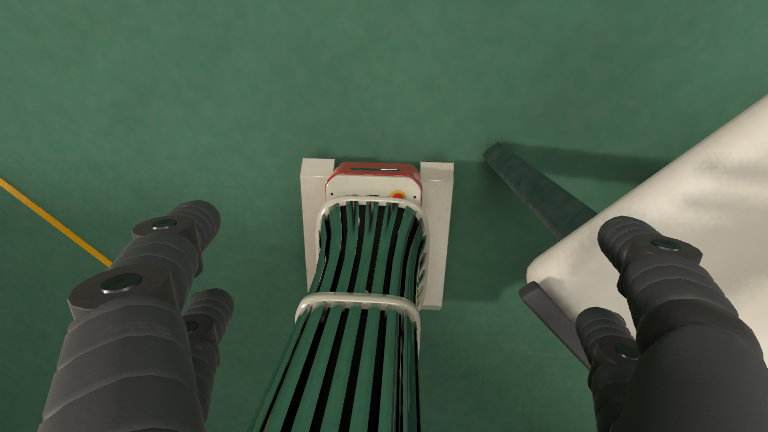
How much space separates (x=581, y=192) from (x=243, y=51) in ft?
3.94

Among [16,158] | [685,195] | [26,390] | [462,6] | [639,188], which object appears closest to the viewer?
[685,195]

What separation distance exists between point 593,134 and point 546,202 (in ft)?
2.09

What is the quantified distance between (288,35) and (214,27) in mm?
230

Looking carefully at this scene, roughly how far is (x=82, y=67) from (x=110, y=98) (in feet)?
0.39

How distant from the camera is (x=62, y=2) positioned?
3.629 feet

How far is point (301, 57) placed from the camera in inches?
44.27

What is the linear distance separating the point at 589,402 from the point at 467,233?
0.99 metres

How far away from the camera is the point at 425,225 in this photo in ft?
3.38

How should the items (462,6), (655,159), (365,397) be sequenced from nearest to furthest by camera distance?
(365,397) < (462,6) < (655,159)

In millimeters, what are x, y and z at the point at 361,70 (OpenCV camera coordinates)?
(-71, -456, 1128)

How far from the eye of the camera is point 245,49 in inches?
44.31

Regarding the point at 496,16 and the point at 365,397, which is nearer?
the point at 365,397

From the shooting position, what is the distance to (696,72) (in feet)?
3.53

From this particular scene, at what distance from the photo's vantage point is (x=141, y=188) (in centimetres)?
131.8

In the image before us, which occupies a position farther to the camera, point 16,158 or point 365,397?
point 16,158

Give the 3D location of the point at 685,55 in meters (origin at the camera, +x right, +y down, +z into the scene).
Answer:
(0.890, -0.474, 1.062)

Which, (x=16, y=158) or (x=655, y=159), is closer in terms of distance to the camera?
(x=655, y=159)

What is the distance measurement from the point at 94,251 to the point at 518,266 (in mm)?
1651

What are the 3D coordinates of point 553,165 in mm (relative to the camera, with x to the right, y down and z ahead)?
(566, -169, 1202)

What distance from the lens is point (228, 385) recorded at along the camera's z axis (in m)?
1.65

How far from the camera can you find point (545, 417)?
1.61 meters

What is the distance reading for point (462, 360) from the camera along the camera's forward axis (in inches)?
59.97
